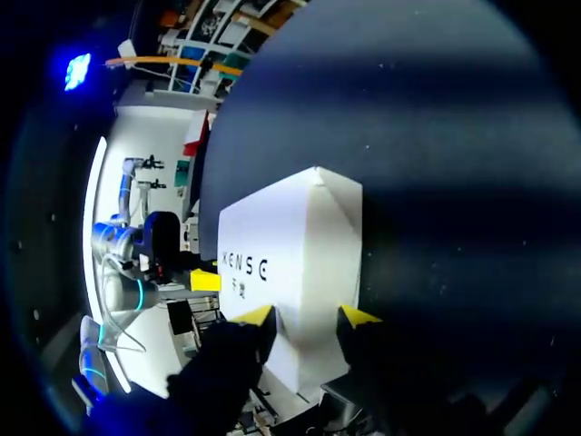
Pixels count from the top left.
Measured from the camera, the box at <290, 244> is 10.0 cm away.
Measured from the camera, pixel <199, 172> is 118.0 cm away.
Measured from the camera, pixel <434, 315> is 8.2 cm away.
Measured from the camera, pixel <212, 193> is 49.0 cm away.
